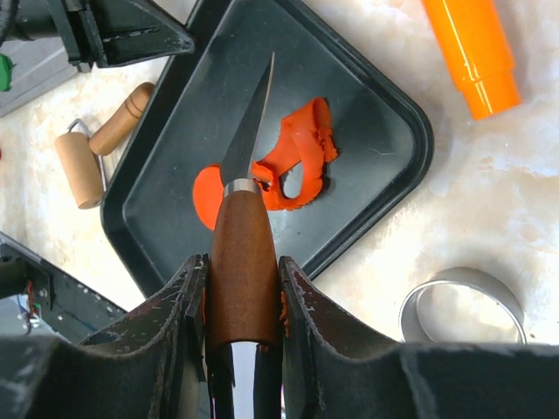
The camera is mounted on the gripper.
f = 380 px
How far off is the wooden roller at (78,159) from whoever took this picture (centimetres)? 47.3 centimetres
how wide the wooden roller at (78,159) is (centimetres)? 4.0 centimetres
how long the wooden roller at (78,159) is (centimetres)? 10.0 centimetres
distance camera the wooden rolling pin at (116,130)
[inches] 16.2 inches
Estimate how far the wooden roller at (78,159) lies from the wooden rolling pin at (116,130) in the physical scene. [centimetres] 9.6 centimetres
